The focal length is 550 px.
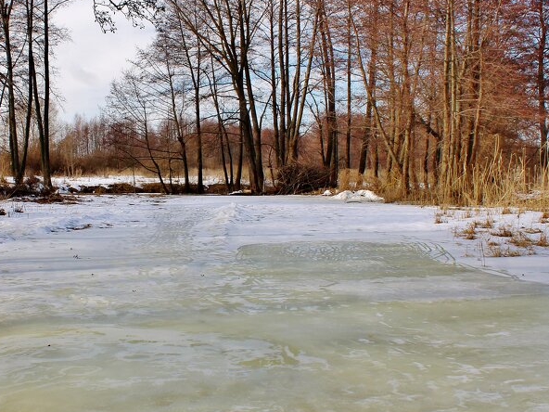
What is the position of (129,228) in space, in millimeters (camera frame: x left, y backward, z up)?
(2676, -9783, -423)

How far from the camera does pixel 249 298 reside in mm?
4523

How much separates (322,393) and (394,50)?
53.1 ft

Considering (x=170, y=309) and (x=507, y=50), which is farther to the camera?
(x=507, y=50)

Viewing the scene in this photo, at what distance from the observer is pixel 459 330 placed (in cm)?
381

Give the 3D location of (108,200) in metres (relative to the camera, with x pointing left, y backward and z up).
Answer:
(5.40, -17.21, 0.16)

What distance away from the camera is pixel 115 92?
90.4ft

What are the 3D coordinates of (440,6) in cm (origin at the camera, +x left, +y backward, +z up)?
(-408, -1512, 511)

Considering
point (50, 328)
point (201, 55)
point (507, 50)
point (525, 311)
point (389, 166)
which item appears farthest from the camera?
point (201, 55)

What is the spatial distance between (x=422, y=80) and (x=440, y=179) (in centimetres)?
340

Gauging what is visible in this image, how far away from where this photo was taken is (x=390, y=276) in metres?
5.52

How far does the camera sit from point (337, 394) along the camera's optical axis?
2695mm

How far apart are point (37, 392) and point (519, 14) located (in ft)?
51.7

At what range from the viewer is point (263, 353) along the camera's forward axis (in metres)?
3.20

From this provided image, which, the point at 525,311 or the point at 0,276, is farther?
the point at 0,276

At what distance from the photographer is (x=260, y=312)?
4093 millimetres

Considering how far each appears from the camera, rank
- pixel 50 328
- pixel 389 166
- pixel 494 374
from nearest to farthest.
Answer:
pixel 494 374 < pixel 50 328 < pixel 389 166

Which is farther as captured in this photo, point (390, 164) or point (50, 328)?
point (390, 164)

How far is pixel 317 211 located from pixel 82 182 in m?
18.7

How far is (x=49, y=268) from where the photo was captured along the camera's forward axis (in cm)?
581

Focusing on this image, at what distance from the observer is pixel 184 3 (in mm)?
25102

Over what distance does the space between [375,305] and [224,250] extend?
10.3 ft

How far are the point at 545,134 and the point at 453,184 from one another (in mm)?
12723
